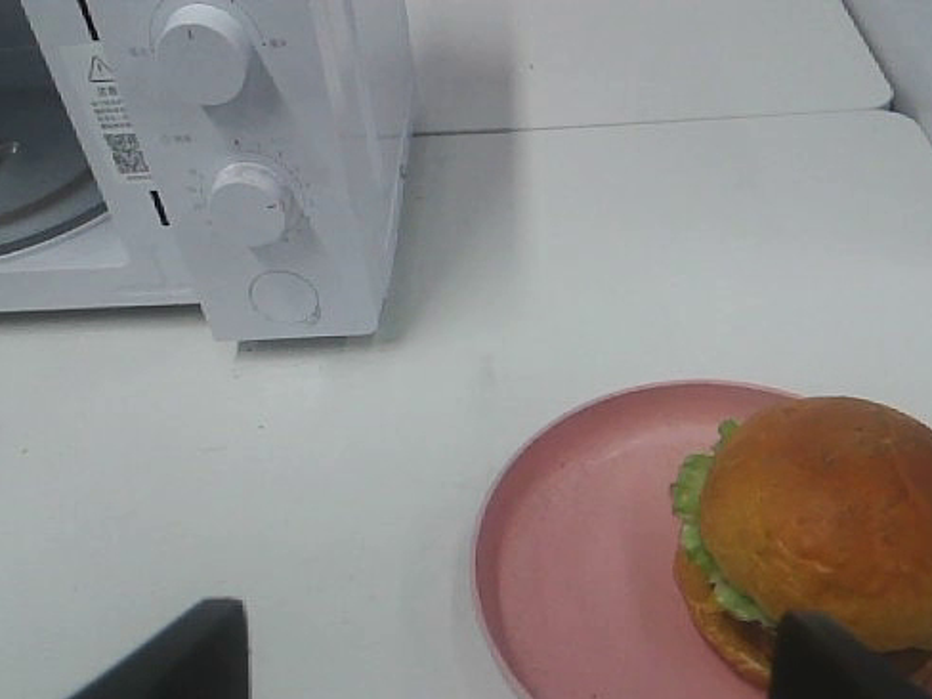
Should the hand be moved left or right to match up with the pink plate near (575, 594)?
right
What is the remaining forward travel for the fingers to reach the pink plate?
10.1 inches
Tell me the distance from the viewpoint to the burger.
12.7 inches
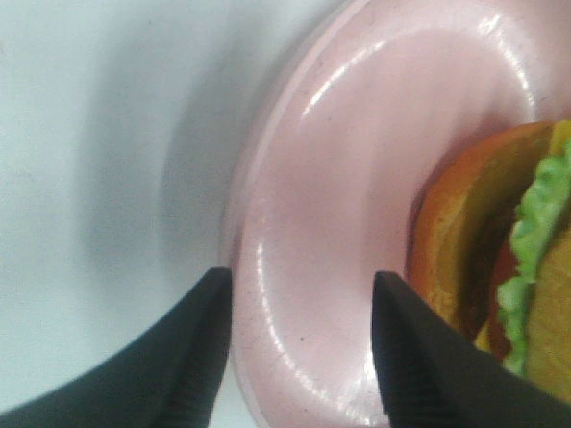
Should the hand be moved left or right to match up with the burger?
right
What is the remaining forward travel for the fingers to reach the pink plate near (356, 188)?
2.1 inches
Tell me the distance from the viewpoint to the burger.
6.0 inches
